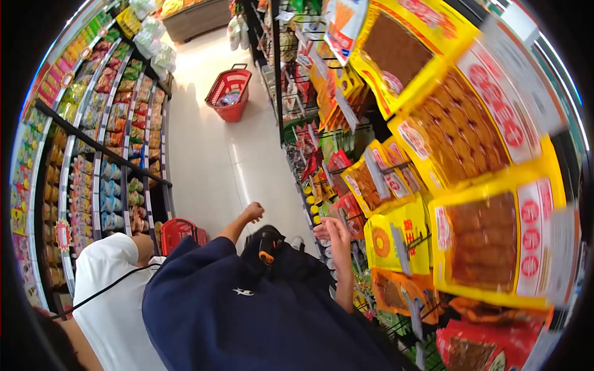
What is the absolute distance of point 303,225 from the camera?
4.914 feet

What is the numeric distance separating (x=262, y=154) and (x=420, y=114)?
158.7 cm

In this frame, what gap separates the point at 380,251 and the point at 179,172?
1.775m

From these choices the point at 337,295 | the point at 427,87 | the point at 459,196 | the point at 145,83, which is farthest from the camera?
the point at 145,83

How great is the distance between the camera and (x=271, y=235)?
674mm

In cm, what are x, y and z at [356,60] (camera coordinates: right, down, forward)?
(11.0, -28.5, 30.9)

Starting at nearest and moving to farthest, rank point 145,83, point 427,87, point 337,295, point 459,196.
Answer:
point 427,87, point 459,196, point 337,295, point 145,83

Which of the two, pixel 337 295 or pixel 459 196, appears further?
pixel 337 295

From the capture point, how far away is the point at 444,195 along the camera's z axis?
0.858 ft

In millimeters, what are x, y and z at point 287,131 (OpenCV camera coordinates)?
(-128, -546, 1497)

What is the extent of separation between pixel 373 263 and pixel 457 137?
0.473m

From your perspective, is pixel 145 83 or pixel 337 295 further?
pixel 145 83

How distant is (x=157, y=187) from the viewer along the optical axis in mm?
1340

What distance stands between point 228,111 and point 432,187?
1.589m

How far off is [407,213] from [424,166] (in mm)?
165

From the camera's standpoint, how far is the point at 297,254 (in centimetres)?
66.7

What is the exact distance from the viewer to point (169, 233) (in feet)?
3.857

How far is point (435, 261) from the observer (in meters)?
0.275

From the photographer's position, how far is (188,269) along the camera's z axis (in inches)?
7.73

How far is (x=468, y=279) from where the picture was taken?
187mm

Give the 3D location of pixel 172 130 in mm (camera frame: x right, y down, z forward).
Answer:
(-1393, -722, 1599)

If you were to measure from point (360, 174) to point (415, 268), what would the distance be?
1.001 feet
